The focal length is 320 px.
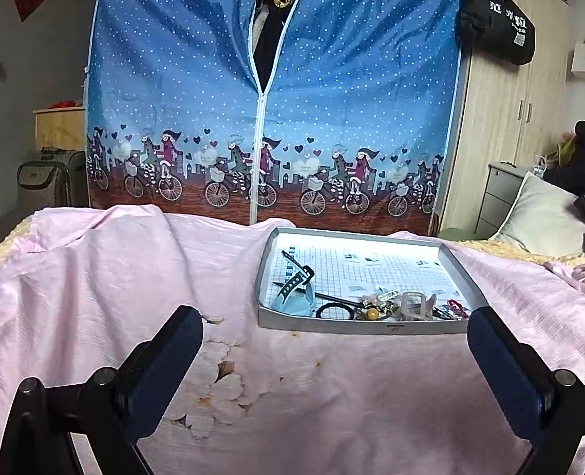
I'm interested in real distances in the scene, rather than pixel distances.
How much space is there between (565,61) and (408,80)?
106.7 cm

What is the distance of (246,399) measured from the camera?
0.984 feet

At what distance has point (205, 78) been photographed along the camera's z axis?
3.350 ft

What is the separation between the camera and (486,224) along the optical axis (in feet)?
4.236

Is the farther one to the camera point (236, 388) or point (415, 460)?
point (236, 388)

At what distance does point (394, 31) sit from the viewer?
0.977 meters

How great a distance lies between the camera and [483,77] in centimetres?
108.2

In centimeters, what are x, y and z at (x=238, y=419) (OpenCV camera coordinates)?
(-5.8, 17.8, 27.0)

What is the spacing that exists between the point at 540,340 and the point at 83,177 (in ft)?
5.357

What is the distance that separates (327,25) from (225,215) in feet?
2.754

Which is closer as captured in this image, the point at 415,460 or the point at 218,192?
the point at 415,460

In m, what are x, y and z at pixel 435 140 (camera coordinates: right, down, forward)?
(0.592, -0.405, 1.173)

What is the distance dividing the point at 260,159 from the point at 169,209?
0.425 meters

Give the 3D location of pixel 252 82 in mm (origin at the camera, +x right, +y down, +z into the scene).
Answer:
(-156, -554, 1036)

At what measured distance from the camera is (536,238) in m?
0.768

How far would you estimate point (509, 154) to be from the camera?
4.021ft

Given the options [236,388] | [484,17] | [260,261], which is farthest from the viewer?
[484,17]

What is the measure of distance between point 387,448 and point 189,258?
425 mm

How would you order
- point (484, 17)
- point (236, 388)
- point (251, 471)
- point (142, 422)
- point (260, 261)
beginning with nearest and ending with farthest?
point (142, 422)
point (251, 471)
point (236, 388)
point (260, 261)
point (484, 17)

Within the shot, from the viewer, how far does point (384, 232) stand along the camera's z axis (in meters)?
1.319

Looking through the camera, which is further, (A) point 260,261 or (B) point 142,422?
(A) point 260,261

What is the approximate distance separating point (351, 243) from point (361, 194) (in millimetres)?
635

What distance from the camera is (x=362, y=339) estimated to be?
15.99 inches
